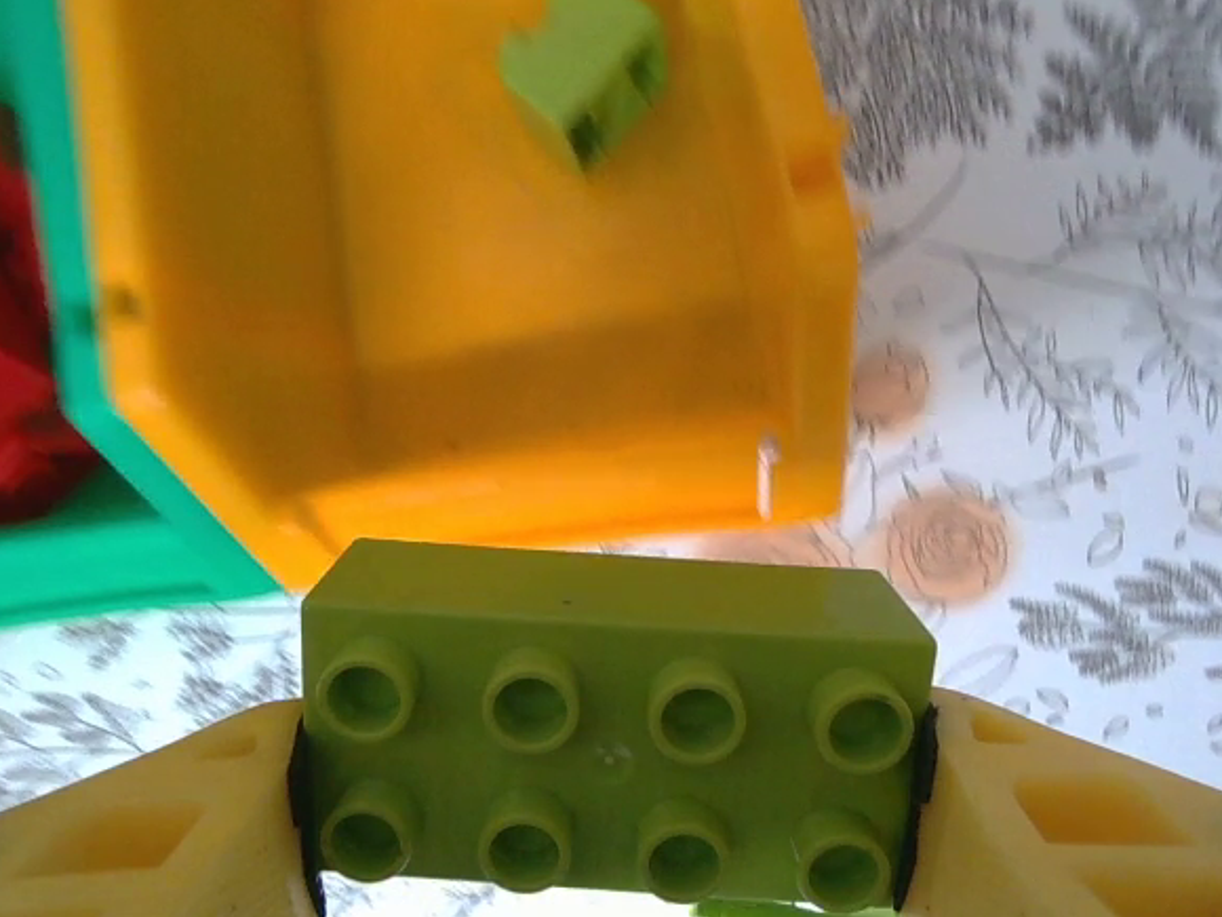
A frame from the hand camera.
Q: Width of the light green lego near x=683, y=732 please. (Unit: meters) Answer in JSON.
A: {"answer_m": 0.03}
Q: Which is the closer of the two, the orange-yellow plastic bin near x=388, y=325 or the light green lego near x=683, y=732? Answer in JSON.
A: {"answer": "light green lego"}
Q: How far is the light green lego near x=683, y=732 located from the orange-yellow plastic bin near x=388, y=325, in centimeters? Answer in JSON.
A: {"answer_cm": 15}
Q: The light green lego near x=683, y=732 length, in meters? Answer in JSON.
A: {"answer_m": 0.06}
